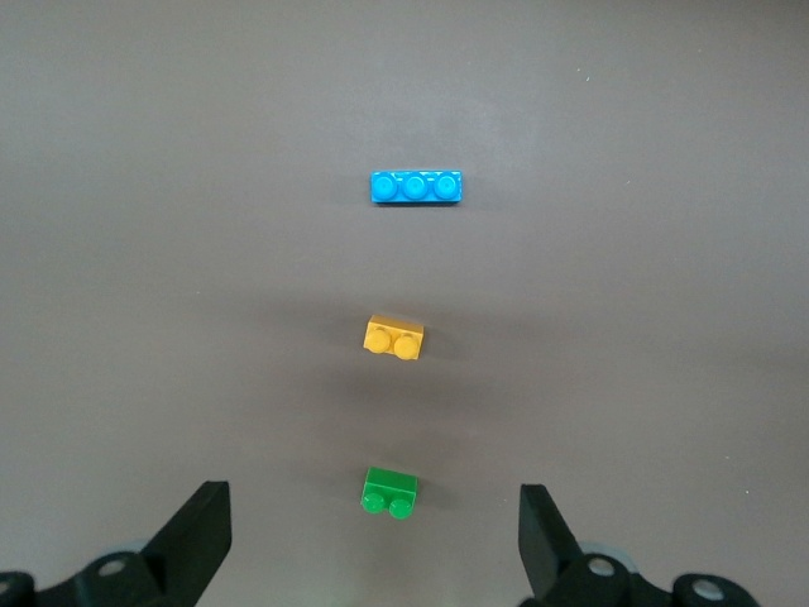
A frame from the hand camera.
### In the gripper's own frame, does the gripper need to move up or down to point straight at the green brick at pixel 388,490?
down

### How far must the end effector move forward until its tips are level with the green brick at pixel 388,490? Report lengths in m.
0.401 m

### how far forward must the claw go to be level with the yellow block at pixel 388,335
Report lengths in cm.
37.7 cm

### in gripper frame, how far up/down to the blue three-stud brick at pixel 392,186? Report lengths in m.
0.156 m up

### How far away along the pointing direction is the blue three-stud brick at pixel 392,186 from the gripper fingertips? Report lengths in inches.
13.7 in

